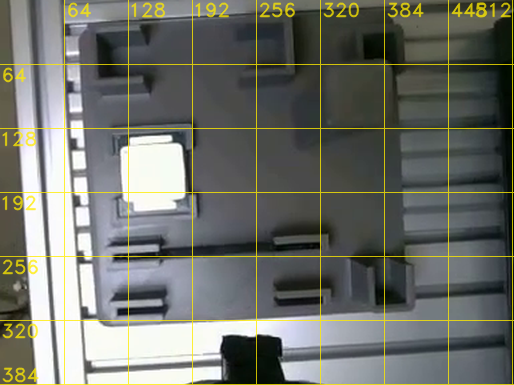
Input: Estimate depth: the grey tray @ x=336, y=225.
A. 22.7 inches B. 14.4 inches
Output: B
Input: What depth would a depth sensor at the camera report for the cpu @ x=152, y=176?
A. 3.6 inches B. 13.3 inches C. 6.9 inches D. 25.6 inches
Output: B
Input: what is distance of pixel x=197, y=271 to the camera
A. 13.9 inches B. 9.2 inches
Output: A
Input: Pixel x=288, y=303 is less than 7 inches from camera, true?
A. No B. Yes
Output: A
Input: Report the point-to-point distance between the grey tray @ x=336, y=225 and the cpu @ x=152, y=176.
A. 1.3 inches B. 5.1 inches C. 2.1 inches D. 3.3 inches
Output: B
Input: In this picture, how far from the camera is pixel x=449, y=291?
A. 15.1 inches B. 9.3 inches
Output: A
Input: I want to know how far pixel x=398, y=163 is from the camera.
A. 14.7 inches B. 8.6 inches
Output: A
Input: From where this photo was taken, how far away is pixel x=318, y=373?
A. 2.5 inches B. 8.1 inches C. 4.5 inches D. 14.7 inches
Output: D
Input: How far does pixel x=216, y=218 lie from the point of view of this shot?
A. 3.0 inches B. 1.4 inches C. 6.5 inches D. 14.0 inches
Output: D
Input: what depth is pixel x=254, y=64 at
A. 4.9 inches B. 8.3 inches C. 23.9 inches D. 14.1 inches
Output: D
